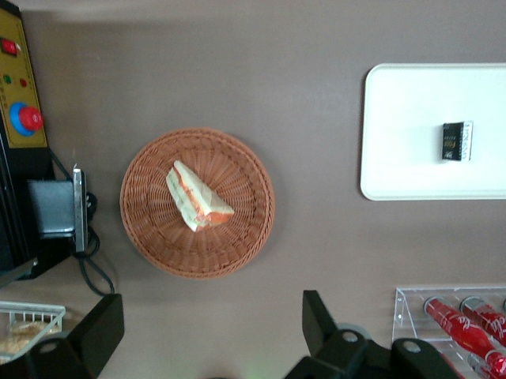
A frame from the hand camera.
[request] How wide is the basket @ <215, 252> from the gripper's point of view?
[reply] 29.0 cm
